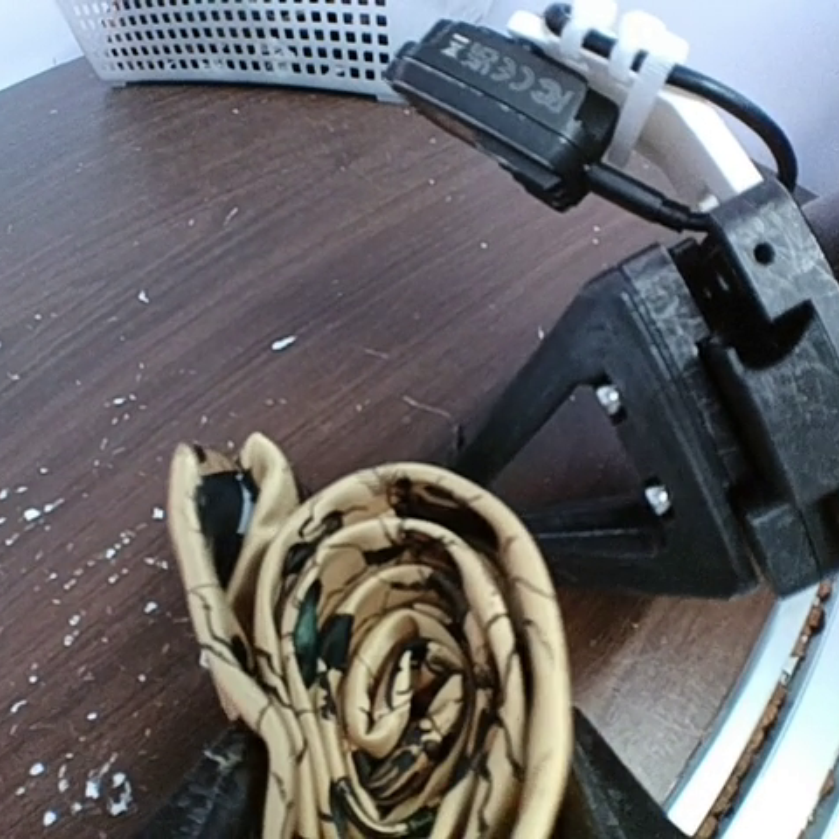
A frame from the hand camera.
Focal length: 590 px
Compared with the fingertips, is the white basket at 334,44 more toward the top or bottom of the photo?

Top

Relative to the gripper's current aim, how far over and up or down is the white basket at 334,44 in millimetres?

Left: 49 mm, up: 178 mm

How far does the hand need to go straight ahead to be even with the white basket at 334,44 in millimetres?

320 mm

